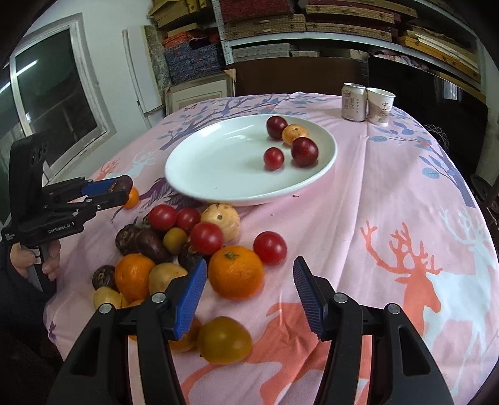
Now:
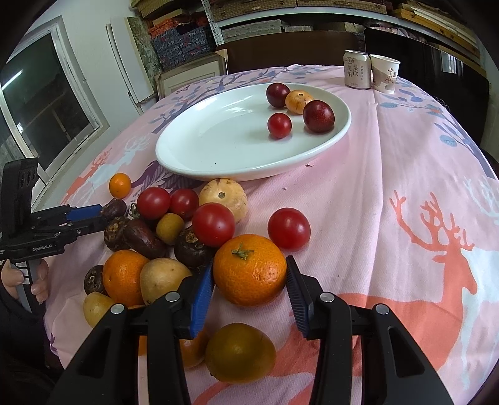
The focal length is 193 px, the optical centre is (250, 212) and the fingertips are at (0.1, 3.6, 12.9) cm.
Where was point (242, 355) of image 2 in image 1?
[227, 342]
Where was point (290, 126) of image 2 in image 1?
[282, 159]
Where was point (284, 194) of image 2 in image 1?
[271, 220]
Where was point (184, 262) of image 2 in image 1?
[185, 267]
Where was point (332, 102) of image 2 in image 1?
[323, 138]
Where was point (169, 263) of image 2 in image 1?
[174, 267]
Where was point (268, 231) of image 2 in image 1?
[253, 247]
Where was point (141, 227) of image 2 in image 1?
[152, 236]
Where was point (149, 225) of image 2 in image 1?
[158, 235]
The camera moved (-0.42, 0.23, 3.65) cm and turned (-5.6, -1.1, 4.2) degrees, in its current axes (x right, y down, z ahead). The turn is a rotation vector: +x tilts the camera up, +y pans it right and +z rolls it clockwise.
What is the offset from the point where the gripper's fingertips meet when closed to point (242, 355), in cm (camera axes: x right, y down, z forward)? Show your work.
Match in image 1: (227, 342)
Lens distortion: too large to triangulate
Estimated depth ≈ 7.4 cm
Right of the camera ≈ -0.4 cm
Down from the camera ≈ 6.9 cm
From the fingertips = (right, down, depth) − fingertips = (-0.4, 6.9, 7.4) − (0.1, 3.6, 12.9) = (-0.5, 3.3, -5.5) cm
Between the fingers? no
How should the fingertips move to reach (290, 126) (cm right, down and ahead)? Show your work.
Match in image 1: (282, 159)
Lens distortion: too large to triangulate
Estimated depth ≈ 20.1 cm
Right of the camera ≈ 4.5 cm
Down from the camera ≈ -9.8 cm
From the fingertips = (right, down, depth) − fingertips = (4.5, -9.8, 20.1) − (0.1, 3.6, 12.9) = (4.4, -13.4, 7.2) cm
Between the fingers? no
